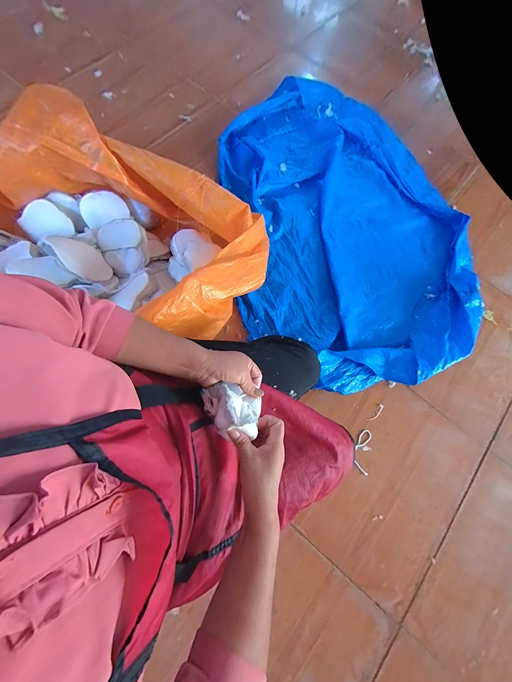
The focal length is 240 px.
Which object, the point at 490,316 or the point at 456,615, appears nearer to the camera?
the point at 456,615

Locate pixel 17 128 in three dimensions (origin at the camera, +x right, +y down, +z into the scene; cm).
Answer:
(-56.8, -50.8, 57.6)

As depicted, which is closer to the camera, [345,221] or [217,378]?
[217,378]

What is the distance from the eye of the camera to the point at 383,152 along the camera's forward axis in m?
1.114

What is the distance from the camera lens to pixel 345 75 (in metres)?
1.297

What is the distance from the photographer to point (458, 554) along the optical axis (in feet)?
2.379

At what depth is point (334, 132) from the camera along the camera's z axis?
1.116 m

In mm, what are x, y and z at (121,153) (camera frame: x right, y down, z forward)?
(-362, -503, 649)

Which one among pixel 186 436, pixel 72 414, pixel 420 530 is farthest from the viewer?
pixel 420 530

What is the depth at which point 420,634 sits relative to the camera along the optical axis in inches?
26.36

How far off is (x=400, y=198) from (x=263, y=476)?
1264 millimetres

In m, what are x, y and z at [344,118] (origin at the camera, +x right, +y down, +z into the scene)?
(0.433, -1.089, 1.182)

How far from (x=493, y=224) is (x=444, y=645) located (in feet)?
4.893

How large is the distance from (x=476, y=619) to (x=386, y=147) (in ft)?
5.732

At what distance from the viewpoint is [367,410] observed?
832 millimetres

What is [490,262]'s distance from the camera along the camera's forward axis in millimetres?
1017

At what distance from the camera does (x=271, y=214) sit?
101.4 centimetres

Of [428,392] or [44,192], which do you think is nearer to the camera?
[44,192]

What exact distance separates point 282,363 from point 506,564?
0.967 metres

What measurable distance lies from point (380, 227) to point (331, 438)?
949 millimetres

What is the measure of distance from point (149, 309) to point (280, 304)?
529 mm

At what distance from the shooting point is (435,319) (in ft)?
2.921

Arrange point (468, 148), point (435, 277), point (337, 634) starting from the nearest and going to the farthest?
point (337, 634) → point (435, 277) → point (468, 148)
